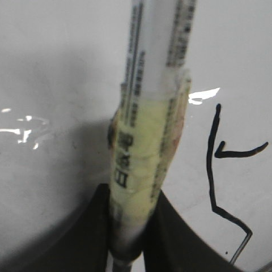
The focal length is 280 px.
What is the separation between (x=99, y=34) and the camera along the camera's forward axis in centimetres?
10.7

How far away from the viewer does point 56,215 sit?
0.360 feet

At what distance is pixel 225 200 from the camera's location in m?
0.153

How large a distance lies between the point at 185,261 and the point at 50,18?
0.088 meters

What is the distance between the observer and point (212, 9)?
0.430 feet

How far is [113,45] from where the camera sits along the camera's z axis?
0.361ft

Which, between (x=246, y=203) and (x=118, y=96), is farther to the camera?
(x=246, y=203)

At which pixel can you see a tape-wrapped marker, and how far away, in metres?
(145, 142), 0.070 metres

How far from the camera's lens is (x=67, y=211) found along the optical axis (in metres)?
0.112

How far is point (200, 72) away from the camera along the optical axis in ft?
0.436

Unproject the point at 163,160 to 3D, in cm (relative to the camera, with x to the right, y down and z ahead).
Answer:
(0.8, 0.7, 7.8)

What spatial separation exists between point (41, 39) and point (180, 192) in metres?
0.091

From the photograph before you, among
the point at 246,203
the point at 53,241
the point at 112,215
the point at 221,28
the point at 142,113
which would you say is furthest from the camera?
the point at 246,203

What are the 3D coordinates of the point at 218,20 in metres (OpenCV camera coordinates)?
(0.039, -0.055, 0.134)

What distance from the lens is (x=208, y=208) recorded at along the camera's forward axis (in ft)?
0.485

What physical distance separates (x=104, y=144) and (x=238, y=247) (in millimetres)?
104

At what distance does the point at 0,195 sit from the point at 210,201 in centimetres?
10.0

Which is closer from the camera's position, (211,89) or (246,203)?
(211,89)
